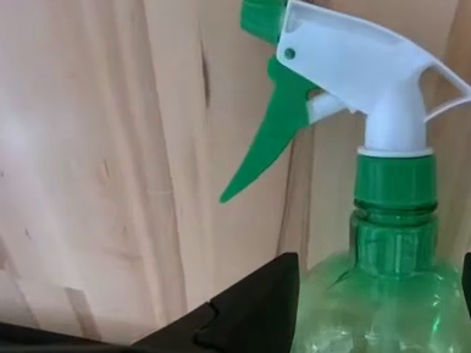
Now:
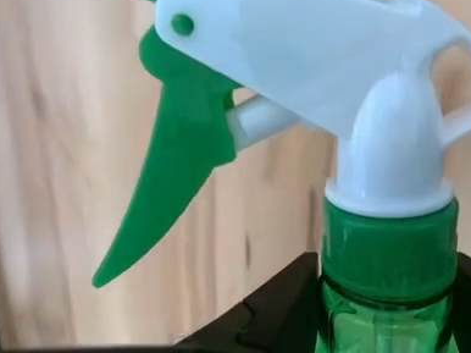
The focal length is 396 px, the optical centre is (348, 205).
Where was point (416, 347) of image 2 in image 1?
moved
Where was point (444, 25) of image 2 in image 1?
moved
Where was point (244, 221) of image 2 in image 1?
[192, 14]
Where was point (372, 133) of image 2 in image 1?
moved
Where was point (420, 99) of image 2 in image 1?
moved
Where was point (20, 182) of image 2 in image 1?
out of view
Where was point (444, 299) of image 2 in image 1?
on the gripper
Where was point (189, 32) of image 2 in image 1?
moved
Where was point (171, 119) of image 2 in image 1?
moved
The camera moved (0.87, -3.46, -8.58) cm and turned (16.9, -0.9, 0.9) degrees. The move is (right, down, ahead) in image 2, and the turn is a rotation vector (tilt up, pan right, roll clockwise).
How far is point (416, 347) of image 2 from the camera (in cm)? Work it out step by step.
Same point in image 1: it moved, so can't triangulate
Depth by eye ≈ 8.5 cm
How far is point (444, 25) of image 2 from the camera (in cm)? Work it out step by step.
Same point in image 1: it moved, so can't triangulate
Depth by eye ≈ 7.0 cm
